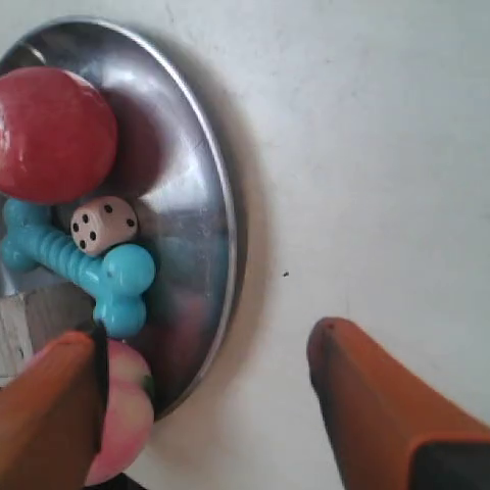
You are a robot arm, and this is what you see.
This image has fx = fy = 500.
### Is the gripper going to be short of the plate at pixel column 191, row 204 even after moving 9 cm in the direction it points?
Yes

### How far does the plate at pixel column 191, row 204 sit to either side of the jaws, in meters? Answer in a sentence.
To line the gripper up with the plate at pixel column 191, row 204, it needs to move 0.013 m to the left.

